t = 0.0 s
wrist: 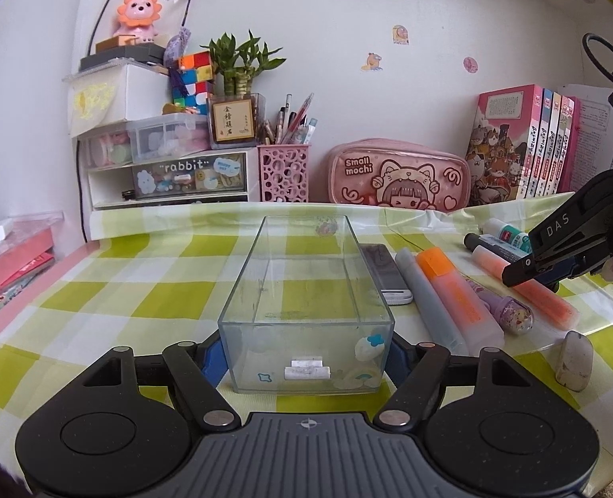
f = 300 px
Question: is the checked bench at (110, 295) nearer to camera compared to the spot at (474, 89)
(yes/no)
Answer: yes

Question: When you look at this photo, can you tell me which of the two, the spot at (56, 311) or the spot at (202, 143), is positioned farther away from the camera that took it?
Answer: the spot at (202, 143)

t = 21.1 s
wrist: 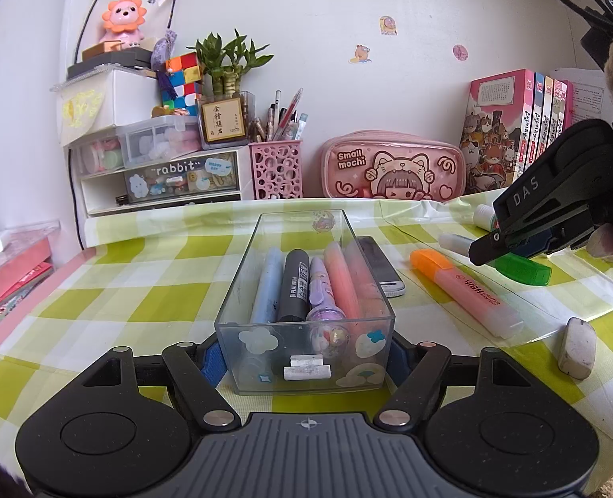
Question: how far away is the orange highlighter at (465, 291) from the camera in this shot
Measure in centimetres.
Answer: 18.8 centimeters

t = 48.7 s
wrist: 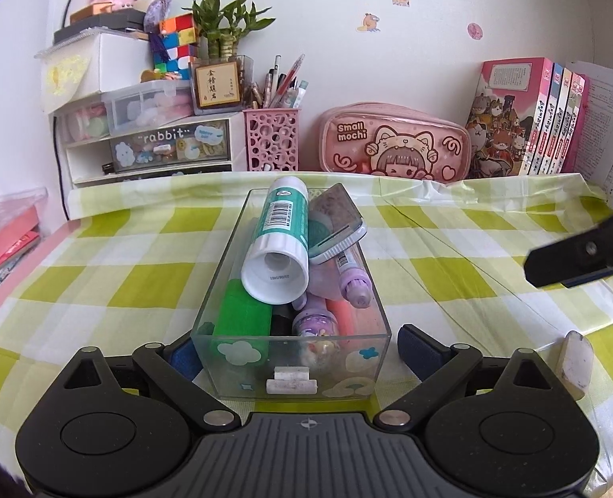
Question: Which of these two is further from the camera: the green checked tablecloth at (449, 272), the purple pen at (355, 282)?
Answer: the green checked tablecloth

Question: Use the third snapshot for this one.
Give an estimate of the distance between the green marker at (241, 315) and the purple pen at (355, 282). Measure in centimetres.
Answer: 5.1 centimeters

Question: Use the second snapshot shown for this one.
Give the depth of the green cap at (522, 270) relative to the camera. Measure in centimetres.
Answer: 16.7 centimeters

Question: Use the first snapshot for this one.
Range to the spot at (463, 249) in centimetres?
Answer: 31.2 centimeters

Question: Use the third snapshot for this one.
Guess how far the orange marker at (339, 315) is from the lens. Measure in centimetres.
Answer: 13.4 centimeters

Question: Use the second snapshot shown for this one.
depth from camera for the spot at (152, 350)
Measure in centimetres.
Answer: 16.2 centimeters

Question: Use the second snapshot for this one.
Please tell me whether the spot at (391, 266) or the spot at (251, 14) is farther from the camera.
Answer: the spot at (251, 14)

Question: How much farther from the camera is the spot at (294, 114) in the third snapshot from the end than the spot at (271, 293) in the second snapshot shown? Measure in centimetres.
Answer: 24.7 centimeters

